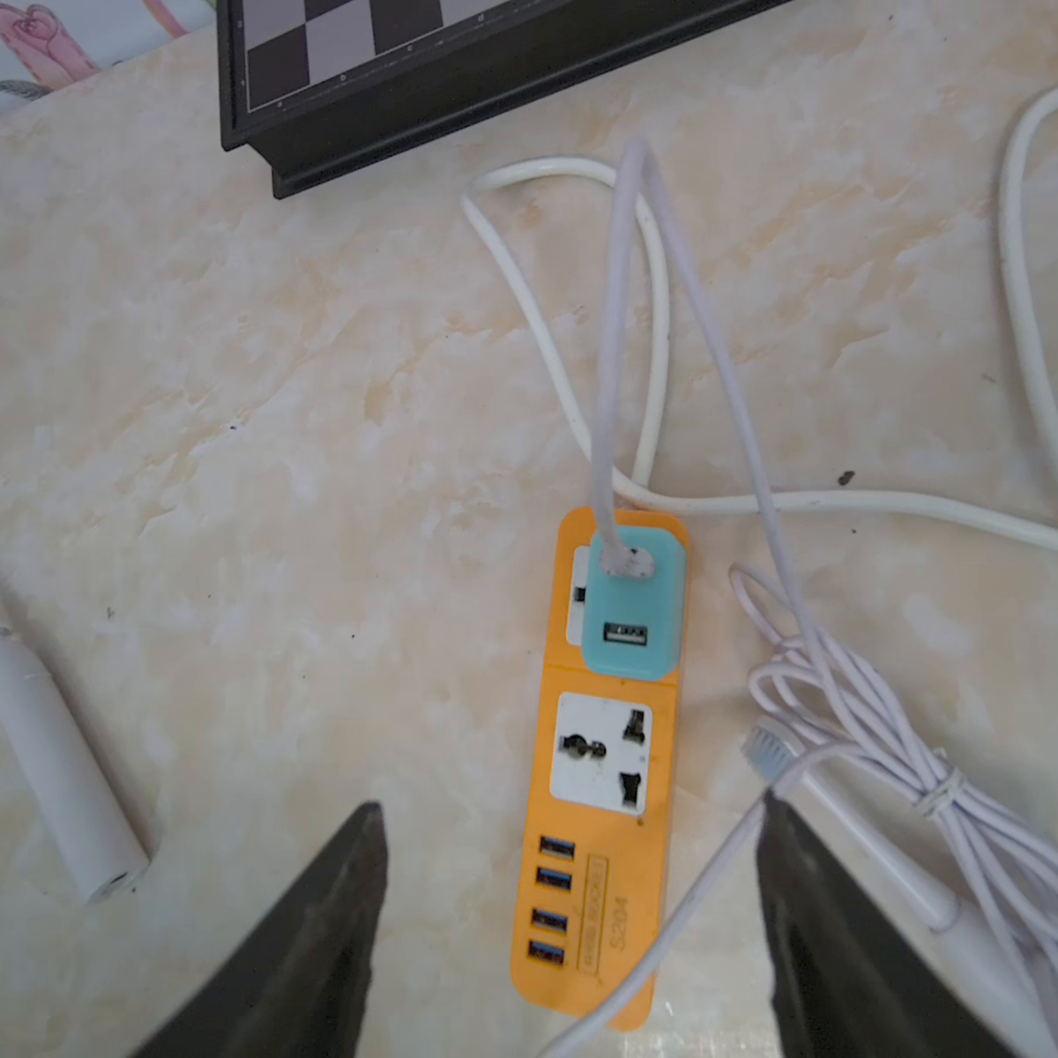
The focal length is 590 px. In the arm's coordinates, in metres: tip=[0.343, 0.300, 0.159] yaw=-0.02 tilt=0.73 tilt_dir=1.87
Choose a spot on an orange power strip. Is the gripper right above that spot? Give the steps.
Orange power strip: at (600, 778)
Where the gripper would land: (664, 743)
Gap right in the picture: about -0.022 m
Gap up in the picture: about -0.011 m
Picture right, in the arm's axes = (cos(yaw), sin(yaw)) = (cos(-0.02), sin(-0.02)) = (1.000, -0.020)
Picture up, in the arm's axes = (-sin(yaw), cos(yaw)) = (0.020, 1.000)
Move = gap right * picture right + gap up * picture up = -0.022 * (1.000, -0.020) + (-0.011) * (0.020, 1.000) = (-0.022, -0.011) m
New position = tip + move = (0.343, 0.300) + (-0.022, -0.011) = (0.321, 0.289) m
Distance to move = sqrt((-0.022)^2 + (-0.011)^2) = 0.025 m
Lined up (within 0.02 m)? 0.025 >= 0.02, so no
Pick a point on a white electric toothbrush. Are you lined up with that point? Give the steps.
White electric toothbrush: at (47, 741)
Where the gripper would land: (664, 743)
Gap right in the picture: about -0.288 m
Gap up in the picture: about -0.013 m
Picture right, in the arm's axes = (cos(yaw), sin(yaw)) = (cos(-0.02), sin(-0.02)) = (1.000, -0.020)
Picture up, in the arm's axes = (-sin(yaw), cos(yaw)) = (0.020, 1.000)
Move = gap right * picture right + gap up * picture up = -0.288 * (1.000, -0.020) + (-0.013) * (0.020, 1.000) = (-0.288, -0.007) m
New position = tip + move = (0.343, 0.300) + (-0.288, -0.007) = (0.055, 0.293) m
Distance to move = sqrt((-0.288)^2 + (-0.007)^2) = 0.288 m
Lined up (within 0.02 m)? 0.288 >= 0.02, so no
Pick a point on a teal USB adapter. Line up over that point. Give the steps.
Teal USB adapter: at (633, 606)
Where the gripper would land: (664, 743)
Gap right in the picture: about -0.002 m
Gap up in the picture: about 0.040 m
Picture right, in the arm's axes = (cos(yaw), sin(yaw)) = (cos(-0.02), sin(-0.02)) = (1.000, -0.020)
Picture up, in the arm's axes = (-sin(yaw), cos(yaw)) = (0.020, 1.000)
Move = gap right * picture right + gap up * picture up = -0.002 * (1.000, -0.020) + 0.040 * (0.020, 1.000) = (-0.001, 0.040) m
New position = tip + move = (0.343, 0.300) + (-0.001, 0.040) = (0.342, 0.340) m
Distance to move = sqrt((-0.001)^2 + 0.040^2) = 0.040 m
Lined up already (within 0.02 m)? 0.040 >= 0.02, so no
